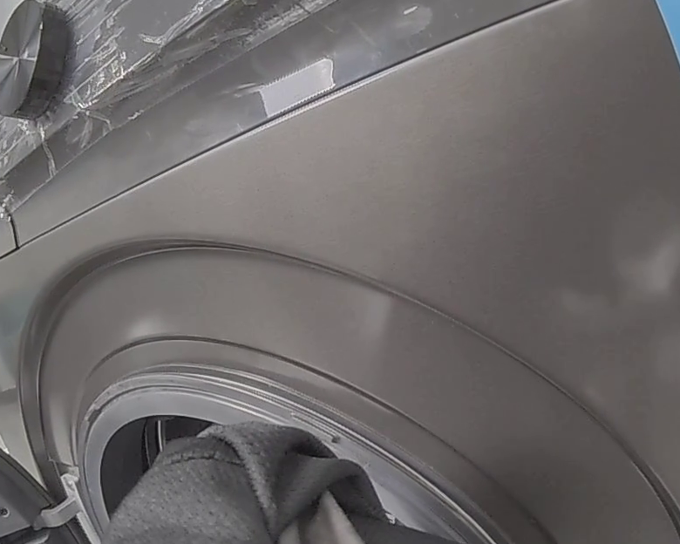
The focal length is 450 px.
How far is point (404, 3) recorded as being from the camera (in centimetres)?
11.0

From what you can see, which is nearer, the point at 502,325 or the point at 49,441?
the point at 502,325

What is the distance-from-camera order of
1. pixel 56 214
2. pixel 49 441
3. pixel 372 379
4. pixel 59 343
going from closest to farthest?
pixel 372 379 < pixel 56 214 < pixel 59 343 < pixel 49 441

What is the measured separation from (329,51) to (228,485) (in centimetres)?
11.3

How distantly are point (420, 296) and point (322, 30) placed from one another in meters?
0.084

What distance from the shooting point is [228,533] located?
67 millimetres

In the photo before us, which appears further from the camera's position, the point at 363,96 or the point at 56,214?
the point at 56,214

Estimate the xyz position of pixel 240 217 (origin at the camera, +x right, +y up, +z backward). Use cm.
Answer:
(-3.4, 1.9, -15.4)

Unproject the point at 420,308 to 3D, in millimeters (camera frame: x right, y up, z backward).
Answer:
(25, -11, -143)

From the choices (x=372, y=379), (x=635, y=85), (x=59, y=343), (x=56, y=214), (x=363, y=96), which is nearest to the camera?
(x=635, y=85)

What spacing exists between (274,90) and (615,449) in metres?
0.155

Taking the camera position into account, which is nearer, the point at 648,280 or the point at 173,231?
the point at 648,280

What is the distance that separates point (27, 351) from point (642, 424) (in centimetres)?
33.5

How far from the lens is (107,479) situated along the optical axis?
0.287 m

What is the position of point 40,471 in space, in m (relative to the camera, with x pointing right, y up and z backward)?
(-0.248, -0.180, -0.321)

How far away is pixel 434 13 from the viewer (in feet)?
0.356

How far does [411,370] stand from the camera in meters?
0.155

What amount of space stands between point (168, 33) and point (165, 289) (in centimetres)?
11.2

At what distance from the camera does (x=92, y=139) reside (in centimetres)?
16.9

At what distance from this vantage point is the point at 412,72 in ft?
0.380

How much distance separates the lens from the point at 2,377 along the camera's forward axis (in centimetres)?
30.2

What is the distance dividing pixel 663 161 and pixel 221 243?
140mm

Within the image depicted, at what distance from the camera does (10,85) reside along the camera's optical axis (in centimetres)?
16.4
